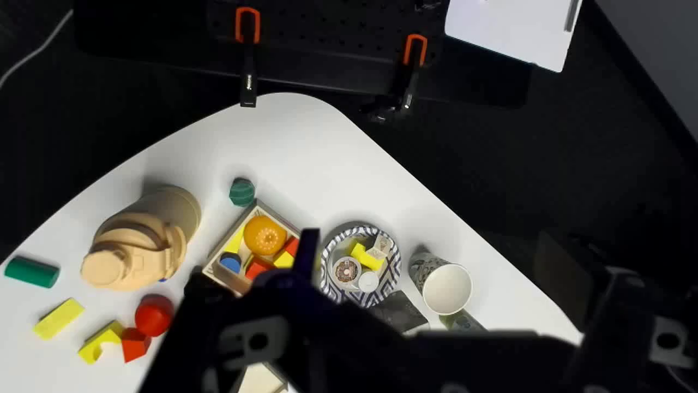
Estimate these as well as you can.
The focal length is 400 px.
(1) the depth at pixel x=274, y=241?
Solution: From where the picture was taken, pixel x=274, y=241 is about 0.677 metres away.
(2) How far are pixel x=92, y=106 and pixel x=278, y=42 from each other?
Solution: The straight-line distance between pixel x=92, y=106 and pixel x=278, y=42 is 1.066 metres.
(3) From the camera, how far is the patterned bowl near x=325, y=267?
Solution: Seen from the camera, the patterned bowl near x=325, y=267 lies at a depth of 0.695 metres.
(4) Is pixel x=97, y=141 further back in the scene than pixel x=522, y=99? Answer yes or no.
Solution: Yes
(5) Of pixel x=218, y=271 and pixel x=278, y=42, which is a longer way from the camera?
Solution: Of the two, pixel x=218, y=271 and pixel x=278, y=42, the farther is pixel x=218, y=271.
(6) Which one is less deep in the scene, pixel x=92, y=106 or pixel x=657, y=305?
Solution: Weighing pixel x=92, y=106 against pixel x=657, y=305 for camera distance, the nearer is pixel x=657, y=305.
